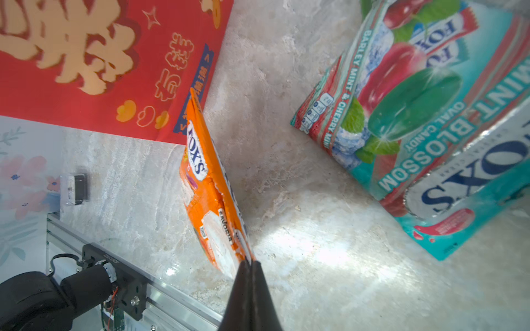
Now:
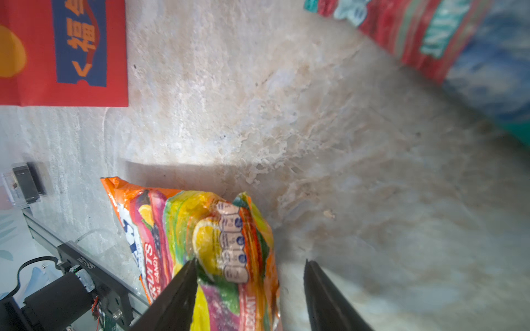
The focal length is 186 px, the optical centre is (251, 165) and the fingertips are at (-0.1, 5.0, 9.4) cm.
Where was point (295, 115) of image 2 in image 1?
[284, 161]
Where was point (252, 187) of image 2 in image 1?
[261, 194]
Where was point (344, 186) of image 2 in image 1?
[304, 194]
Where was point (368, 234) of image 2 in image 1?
[314, 217]
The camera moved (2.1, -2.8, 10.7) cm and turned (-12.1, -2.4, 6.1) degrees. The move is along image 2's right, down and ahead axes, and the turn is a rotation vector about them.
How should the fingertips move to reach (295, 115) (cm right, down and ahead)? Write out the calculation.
In image 1: (284, 161)
Lens distortion: small
Without the rotation = (284, 161) rotated by (12.1, 2.4, -6.1) degrees = (290, 117)
Disparity in x = 290 - 295 = -5 px, too small to triangulate
Depth: about 8.9 cm
Right of the camera: about 2.1 cm
Down from the camera: about -2.2 cm
From the fingertips = (right, down, depth) - fingertips = (2.1, -2.2, 8.9) - (-0.1, 5.0, 9.4) = (2.2, -7.2, -0.5) cm
Between the fingers? no
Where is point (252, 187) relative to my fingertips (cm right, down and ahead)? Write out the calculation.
In image 1: (261, 194)
Lens distortion: small
Without the rotation = (261, 194) rotated by (12.1, 2.4, -6.1) degrees = (270, 153)
Disparity in y = 153 - 187 = -34 px
Pixels from centre = 153 - 165 = -12 px
Depth = (focal length * move down - pixels from centre * move ahead) / disparity = (186 * (-2.8) - (-12) * 10.7) / (-34) = (-520.8 - (-128.4)) / (-34) = -392.4 / (-34) = 11.5 cm
Right of the camera = (x - centre x) * depth / focal length = (252 - 251) * 11.5 / 186 = 0.1 cm
Down from the camera = (y - centre y) * depth / focal length = (187 - 165) * 11.5 / 186 = 1.4 cm
From the fingertips = (right, down, depth) - fingertips = (0.1, 1.4, 11.5) - (-0.1, 5.0, 9.4) = (0.2, -3.6, 2.1) cm
Between the fingers? no
